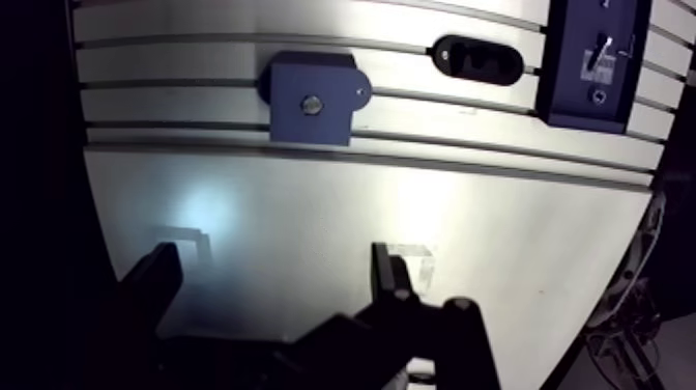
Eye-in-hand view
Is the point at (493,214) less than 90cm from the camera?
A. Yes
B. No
A. Yes

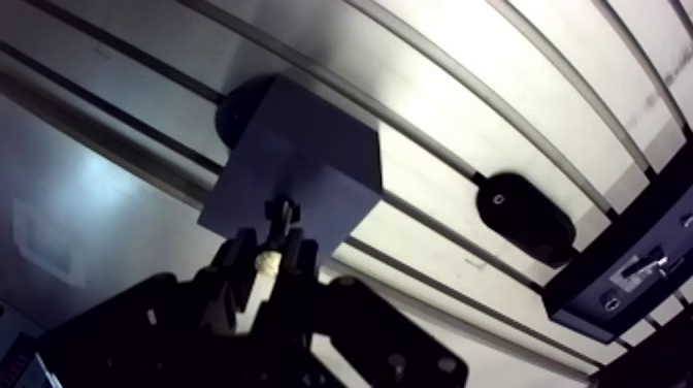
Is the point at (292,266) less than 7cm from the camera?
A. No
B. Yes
A. No

